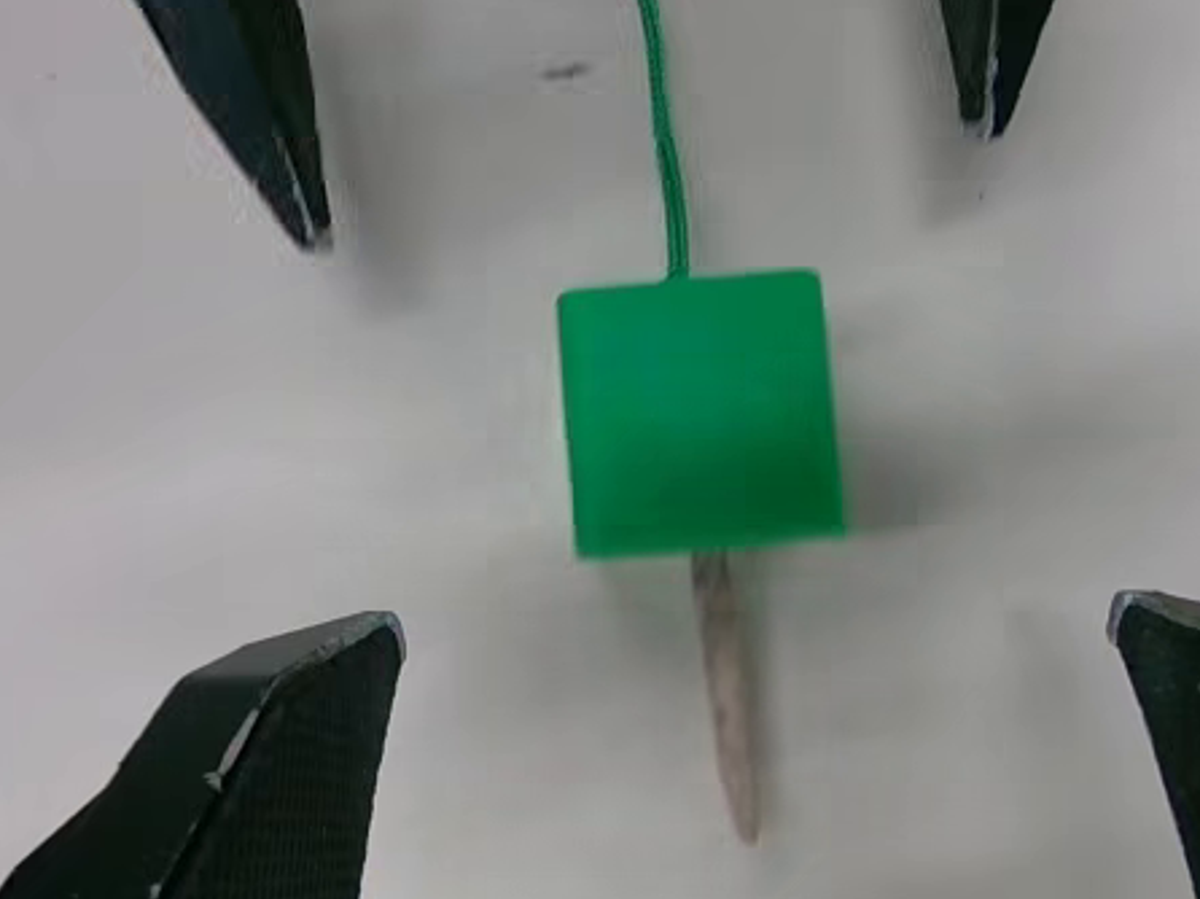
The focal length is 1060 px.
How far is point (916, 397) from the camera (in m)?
0.13
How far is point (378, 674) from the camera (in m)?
0.10
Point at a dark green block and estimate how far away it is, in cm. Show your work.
Pixel: (698, 380)
Opposite edges: (689, 281), (711, 547)
Span in pixels = sqrt((711 - 689)^2 + (547 - 281)^2) = 267 px
Real span: about 2.7 cm
Distance from the camera = focal length * real span / span in pixels = 1060 * 2.7 / 267 = 10.7 cm
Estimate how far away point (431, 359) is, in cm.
13.4
